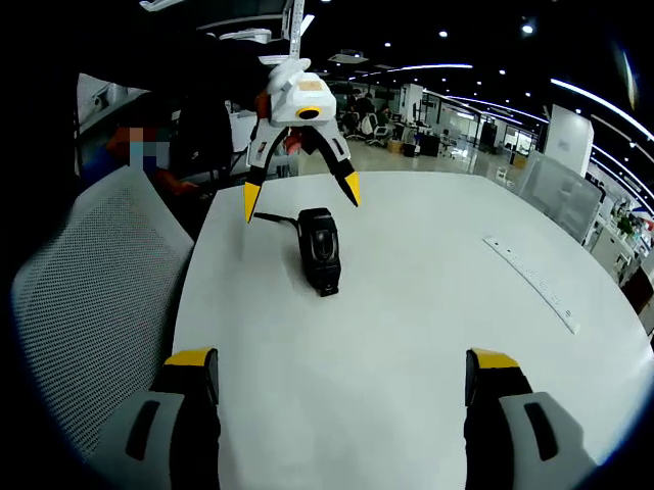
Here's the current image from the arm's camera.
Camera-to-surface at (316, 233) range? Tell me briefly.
25.6 cm or so.
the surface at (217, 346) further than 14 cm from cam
Yes.
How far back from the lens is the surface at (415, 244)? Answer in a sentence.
It's roughly 37.4 cm from the lens.
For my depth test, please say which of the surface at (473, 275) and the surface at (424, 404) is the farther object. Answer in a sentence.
The surface at (473, 275) is farther.
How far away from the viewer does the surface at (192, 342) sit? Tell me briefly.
Approximately 20.1 cm.
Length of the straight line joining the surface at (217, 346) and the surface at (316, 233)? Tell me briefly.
~17.9 cm
